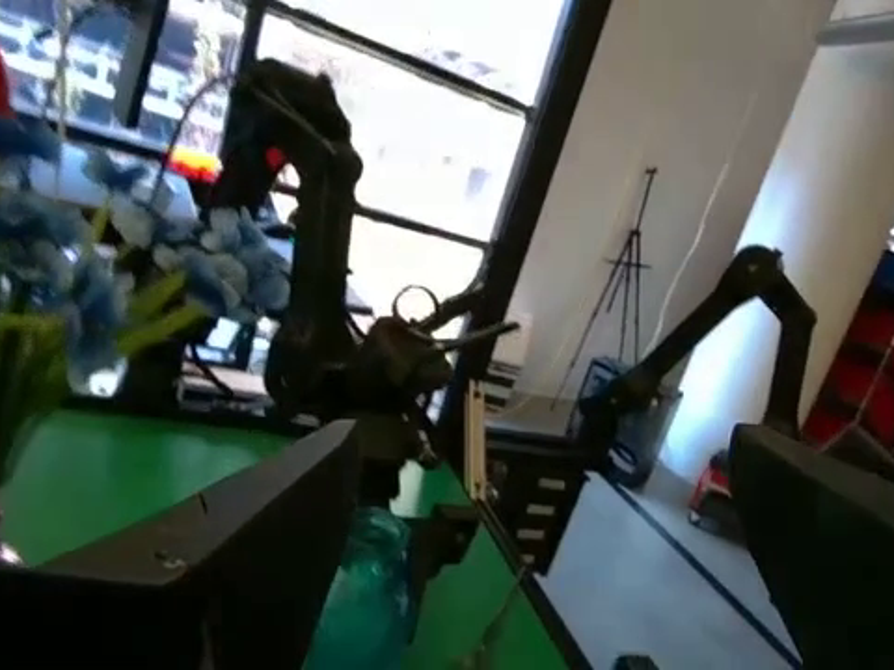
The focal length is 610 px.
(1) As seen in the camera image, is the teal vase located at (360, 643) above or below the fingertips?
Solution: below
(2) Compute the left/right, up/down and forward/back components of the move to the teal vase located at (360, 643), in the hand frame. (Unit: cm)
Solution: 9.9 left, 26.4 down, 20.6 forward
